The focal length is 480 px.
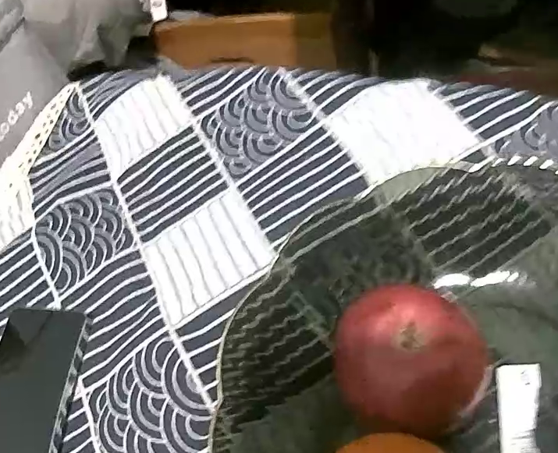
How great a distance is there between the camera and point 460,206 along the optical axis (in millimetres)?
262

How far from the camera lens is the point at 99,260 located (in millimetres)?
315

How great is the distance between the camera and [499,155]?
0.274 meters

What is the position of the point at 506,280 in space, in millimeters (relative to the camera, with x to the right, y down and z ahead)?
(123, 27, 238)

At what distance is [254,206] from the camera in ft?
0.992

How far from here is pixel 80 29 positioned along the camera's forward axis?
60.0 cm

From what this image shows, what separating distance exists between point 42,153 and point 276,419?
310 mm

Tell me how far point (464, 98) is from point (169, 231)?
0.212 metres

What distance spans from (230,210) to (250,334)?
0.089 metres

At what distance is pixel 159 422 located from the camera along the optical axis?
0.790ft

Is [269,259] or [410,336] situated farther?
[269,259]

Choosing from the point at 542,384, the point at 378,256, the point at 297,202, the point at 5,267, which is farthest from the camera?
the point at 5,267

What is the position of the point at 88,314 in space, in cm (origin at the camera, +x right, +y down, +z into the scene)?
(-12.7, 5.0, 29.5)

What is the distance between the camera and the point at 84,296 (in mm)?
303

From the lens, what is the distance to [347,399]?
0.187 meters

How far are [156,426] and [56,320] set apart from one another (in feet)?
0.360

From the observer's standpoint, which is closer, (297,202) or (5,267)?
(297,202)

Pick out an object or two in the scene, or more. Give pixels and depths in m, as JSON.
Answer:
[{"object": "black phone", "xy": [21, 433], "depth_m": 0.250}, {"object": "red apple", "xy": [409, 371], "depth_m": 0.173}, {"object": "white label", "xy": [520, 433], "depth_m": 0.189}]
